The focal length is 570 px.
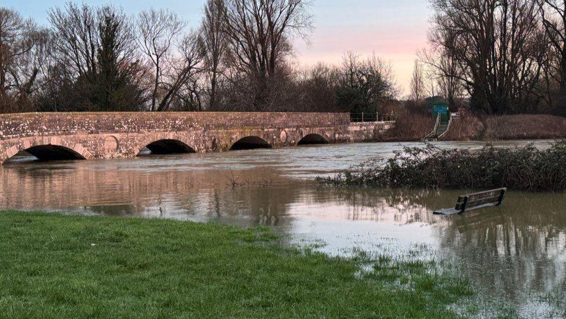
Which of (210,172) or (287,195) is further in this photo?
(210,172)

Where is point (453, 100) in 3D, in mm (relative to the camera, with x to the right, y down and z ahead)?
(18388, -6306, 61406)

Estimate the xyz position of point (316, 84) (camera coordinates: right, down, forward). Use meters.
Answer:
(3.52, -7.89, 60.19)

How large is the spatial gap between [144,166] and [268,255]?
19.4 m

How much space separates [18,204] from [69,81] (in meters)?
32.5

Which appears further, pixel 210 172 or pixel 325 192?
pixel 210 172

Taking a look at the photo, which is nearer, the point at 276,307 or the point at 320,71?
the point at 276,307

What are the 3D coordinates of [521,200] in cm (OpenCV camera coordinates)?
(545, 94, 1306)

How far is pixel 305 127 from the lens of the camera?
43.2 m

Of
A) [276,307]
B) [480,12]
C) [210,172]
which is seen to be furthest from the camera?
[480,12]

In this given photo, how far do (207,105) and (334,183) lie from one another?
3815 centimetres

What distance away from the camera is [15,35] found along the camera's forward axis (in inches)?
1704

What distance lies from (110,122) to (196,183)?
1403cm

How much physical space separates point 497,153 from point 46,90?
40238 millimetres

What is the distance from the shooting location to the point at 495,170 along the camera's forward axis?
14.9 m

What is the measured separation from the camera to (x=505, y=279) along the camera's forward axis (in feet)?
21.1

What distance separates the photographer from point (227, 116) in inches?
1452

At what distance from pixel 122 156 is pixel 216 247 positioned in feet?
81.3

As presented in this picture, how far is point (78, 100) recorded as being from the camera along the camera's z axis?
42031 mm

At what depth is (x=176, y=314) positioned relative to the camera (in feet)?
16.2

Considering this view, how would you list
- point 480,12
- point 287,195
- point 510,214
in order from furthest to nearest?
point 480,12 → point 287,195 → point 510,214

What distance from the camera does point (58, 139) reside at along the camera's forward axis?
2788 cm

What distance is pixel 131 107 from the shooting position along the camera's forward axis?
148 feet
